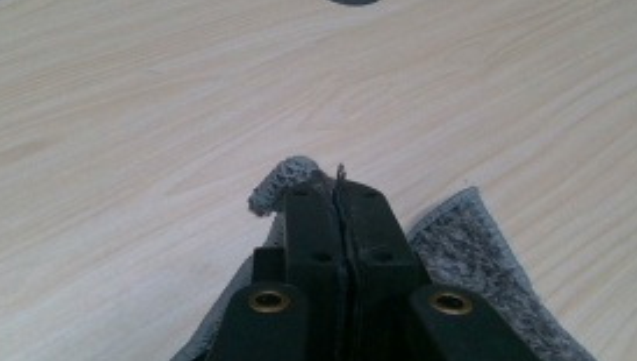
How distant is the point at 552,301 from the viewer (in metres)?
0.222

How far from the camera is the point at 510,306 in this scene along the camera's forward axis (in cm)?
20.9

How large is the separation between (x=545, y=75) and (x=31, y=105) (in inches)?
11.13

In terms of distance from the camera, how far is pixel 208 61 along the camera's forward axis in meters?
0.279

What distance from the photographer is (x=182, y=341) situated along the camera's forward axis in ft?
0.633

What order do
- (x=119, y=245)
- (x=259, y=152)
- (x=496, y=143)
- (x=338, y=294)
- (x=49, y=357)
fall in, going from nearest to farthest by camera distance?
(x=338, y=294), (x=49, y=357), (x=119, y=245), (x=259, y=152), (x=496, y=143)

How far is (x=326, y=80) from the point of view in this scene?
280 millimetres

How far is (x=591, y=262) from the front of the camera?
236mm

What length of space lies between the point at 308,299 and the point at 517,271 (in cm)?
17.3

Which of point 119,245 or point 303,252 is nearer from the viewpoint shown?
point 303,252

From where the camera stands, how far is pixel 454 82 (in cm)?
29.1

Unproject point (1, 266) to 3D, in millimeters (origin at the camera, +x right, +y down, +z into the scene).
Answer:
(-132, 36, 200)

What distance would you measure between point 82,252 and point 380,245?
6.54 inches

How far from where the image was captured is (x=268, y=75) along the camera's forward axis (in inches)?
10.93

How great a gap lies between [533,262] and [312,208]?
16.7cm

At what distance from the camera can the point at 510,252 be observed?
0.228 m

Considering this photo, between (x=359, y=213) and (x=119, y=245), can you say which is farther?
(x=119, y=245)

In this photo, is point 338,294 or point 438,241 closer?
point 338,294

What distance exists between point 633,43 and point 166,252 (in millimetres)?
309

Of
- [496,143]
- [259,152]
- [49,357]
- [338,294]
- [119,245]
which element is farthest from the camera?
[496,143]

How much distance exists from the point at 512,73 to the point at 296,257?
25.7 centimetres

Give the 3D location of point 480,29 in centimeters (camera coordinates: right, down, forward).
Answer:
(9.9, -9.3, 32.0)

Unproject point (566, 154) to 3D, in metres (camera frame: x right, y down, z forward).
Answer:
(0.128, -0.013, 0.270)
